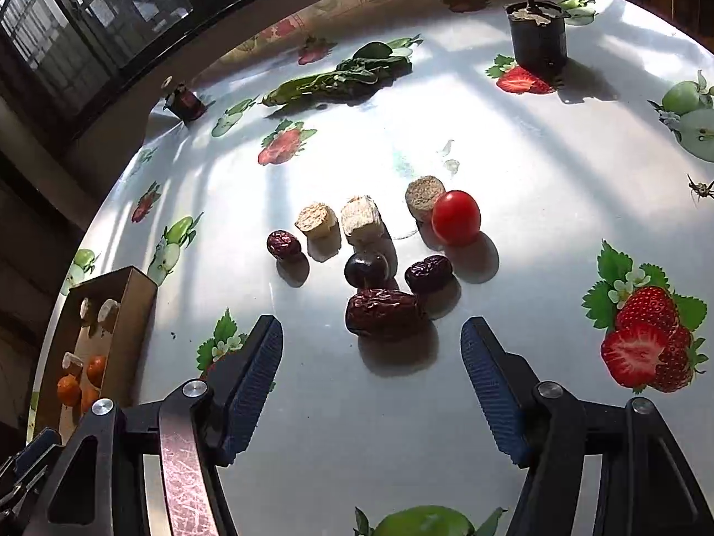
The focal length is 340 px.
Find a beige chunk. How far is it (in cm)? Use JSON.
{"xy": [423, 191], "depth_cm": 21.4}
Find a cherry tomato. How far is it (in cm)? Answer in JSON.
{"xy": [453, 218], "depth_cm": 18.7}
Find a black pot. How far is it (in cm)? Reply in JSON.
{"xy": [539, 43], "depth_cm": 25.3}
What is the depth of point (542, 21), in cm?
23.8
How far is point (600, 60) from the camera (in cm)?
25.6
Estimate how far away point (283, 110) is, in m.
0.41
